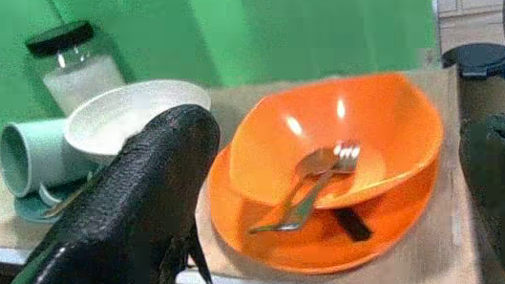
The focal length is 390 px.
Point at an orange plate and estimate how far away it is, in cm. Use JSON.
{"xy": [323, 121], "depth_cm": 38.9}
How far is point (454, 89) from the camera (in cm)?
45.9
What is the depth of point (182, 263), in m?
0.08
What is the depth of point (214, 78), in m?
0.59
